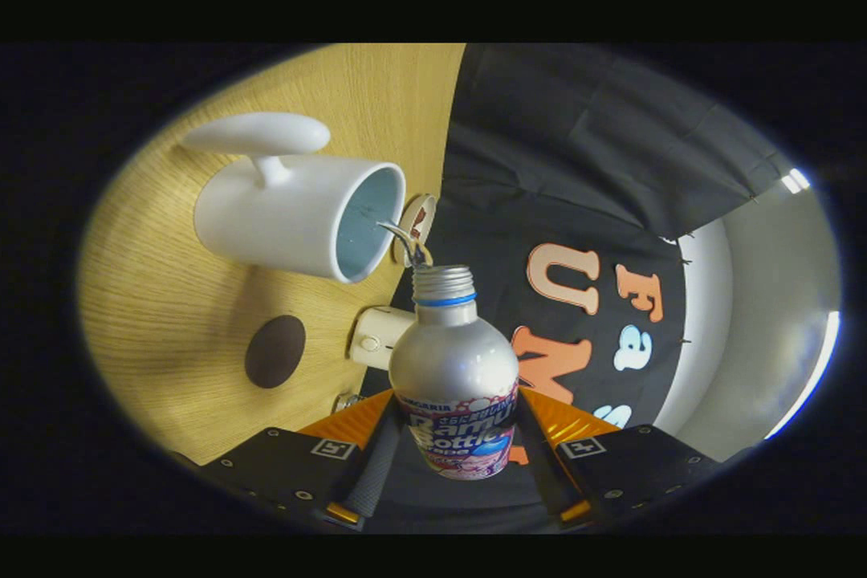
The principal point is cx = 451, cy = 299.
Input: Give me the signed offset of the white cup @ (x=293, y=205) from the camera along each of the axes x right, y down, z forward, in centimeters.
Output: (-5.9, -4.0, 7.8)
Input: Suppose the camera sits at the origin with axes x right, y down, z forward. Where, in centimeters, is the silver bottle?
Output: (0.0, 3.1, 10.2)
